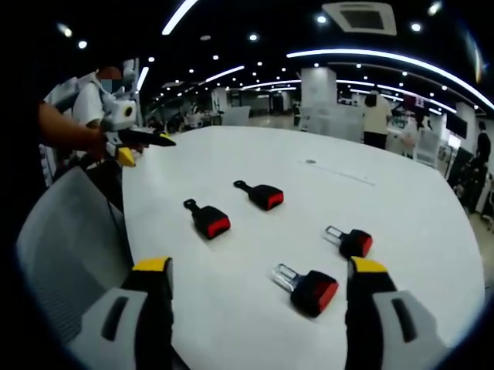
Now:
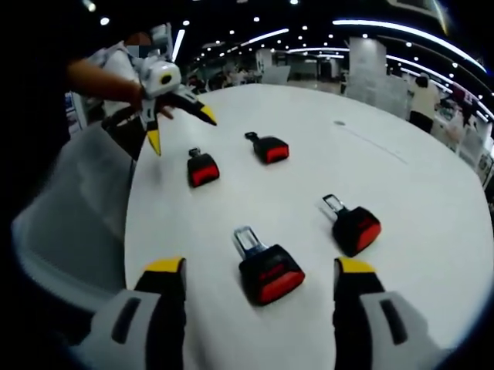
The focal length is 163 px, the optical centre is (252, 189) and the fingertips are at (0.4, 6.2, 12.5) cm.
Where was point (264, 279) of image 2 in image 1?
[316, 295]
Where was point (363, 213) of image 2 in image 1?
[358, 232]
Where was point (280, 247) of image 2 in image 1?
[315, 271]
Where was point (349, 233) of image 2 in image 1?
[354, 249]
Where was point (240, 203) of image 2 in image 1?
[260, 246]
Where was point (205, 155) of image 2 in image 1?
[209, 207]
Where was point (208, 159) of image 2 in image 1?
[216, 212]
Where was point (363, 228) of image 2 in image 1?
[362, 243]
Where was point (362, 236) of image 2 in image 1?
[363, 248]
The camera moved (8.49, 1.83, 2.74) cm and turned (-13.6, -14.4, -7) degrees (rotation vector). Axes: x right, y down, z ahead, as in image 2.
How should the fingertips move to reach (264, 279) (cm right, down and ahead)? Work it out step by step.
Same point in image 1: (316, 295)
Lens distortion: too large to triangulate
Estimated depth ≈ 11.7 cm
Right of the camera ≈ 0.9 cm
Down from the camera ≈ 7.3 cm
From the fingertips = (right, down, depth) - fingertips = (0.9, 7.3, 11.7) - (0.4, 6.2, 12.5) = (0.5, 1.1, -0.8) cm
Between the fingers? maybe
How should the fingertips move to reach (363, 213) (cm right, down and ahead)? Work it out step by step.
Same point in image 1: (358, 232)
Lens distortion: too large to triangulate
Estimated depth ≈ 15.0 cm
Right of the camera ≈ 12.4 cm
Down from the camera ≈ 2.7 cm
From the fingertips = (right, down, depth) - fingertips = (12.4, 2.7, 15.0) - (0.4, 6.2, 12.5) = (12.0, -3.5, 2.5) cm
Between the fingers? no
